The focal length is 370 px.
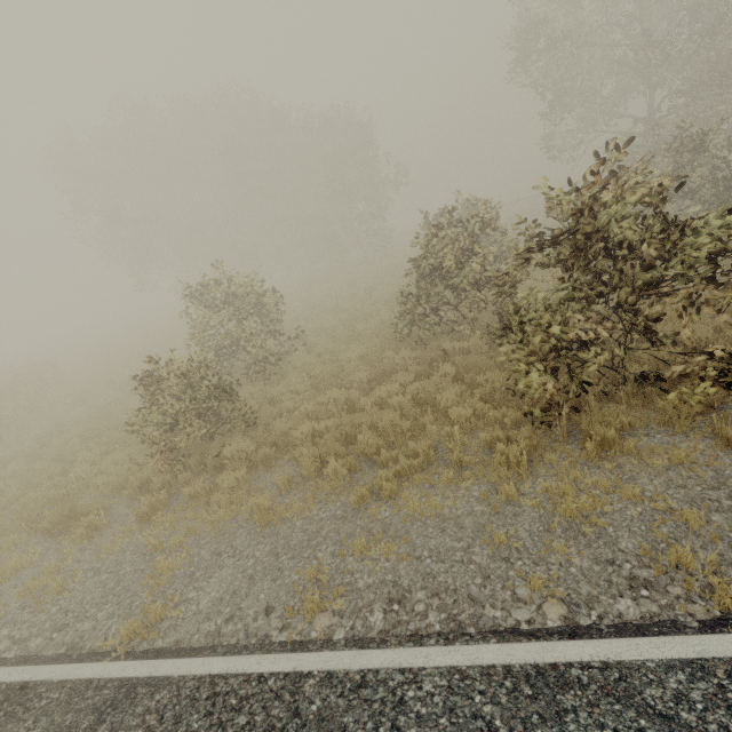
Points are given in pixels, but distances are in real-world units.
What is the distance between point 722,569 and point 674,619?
728 millimetres

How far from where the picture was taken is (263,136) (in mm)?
31562

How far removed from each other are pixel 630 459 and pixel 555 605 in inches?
94.0

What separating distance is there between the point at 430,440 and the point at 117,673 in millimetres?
4719

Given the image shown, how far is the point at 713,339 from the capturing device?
669 cm

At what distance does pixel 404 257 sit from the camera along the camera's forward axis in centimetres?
2644

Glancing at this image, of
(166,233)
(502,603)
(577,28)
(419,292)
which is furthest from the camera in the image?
(166,233)

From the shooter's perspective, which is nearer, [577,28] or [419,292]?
[419,292]

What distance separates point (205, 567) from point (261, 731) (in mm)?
2572

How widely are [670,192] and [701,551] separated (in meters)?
13.6

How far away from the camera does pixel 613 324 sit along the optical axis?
5215mm

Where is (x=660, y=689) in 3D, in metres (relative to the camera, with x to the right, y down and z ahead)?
(2.12, 2.32, 2.63)

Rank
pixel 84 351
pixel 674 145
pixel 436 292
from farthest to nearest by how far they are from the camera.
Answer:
1. pixel 84 351
2. pixel 674 145
3. pixel 436 292

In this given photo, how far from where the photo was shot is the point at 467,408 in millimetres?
6293

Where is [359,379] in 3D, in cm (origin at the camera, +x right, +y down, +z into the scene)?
(-16, 33, 915)

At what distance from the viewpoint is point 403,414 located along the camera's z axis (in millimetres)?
7492

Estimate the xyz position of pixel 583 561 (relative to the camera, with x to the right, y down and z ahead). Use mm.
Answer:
(2251, 2015, 3781)

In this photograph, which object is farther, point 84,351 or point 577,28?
point 84,351

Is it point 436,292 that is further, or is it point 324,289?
point 324,289

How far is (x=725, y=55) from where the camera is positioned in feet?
55.5

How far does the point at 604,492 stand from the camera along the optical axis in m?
4.45
